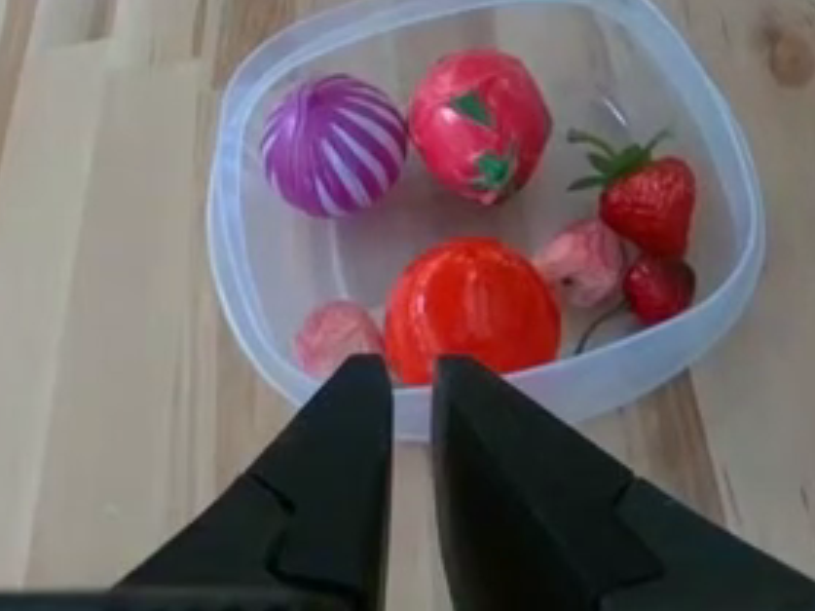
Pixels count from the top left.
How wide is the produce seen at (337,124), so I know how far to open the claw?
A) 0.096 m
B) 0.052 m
B

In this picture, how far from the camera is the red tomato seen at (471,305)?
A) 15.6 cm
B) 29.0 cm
B

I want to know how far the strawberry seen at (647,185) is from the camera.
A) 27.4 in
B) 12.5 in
B

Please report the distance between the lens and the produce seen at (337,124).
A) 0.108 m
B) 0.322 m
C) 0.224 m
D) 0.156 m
B

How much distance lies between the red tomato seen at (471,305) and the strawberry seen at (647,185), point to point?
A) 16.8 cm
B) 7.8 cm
B

